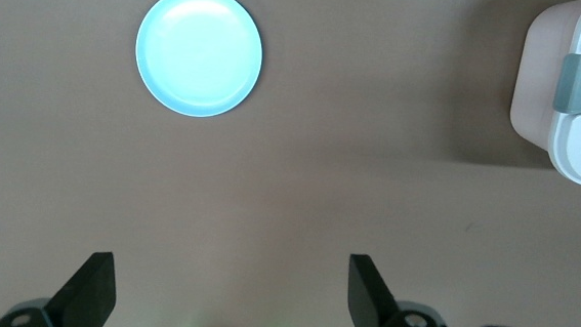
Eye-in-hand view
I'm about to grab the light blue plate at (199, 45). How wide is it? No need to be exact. Something like 185 mm.
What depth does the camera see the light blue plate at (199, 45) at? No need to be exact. The light blue plate at (199, 45) sits about 585 mm away.
